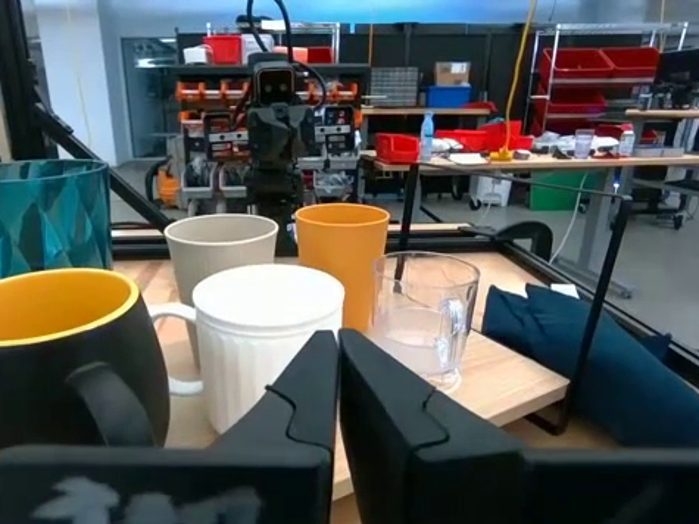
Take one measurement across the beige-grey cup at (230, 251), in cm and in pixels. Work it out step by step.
Real span ≈ 7.4 cm
Edges: (172, 266), (276, 240)
Span in the image = √((276 − 172)² + (266 − 240)²) = 107 px
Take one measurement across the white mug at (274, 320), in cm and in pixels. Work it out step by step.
Real span ≈ 9.0 cm
Edges: (202, 362), (339, 284)
Span in the image = √((339 − 202)² + (362 − 284)²) = 158 px
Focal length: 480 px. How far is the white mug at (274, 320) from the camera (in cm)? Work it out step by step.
Depth = focal length × real span / span in the image = 480 × 9.0 / 158 = 27.3 cm
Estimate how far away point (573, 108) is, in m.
4.020
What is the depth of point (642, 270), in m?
3.002
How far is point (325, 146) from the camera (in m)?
2.215
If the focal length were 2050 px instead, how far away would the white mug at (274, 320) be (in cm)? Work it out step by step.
Depth = focal length × real span / span in the image = 2050 × 9.0 / 158 = 116.8 cm
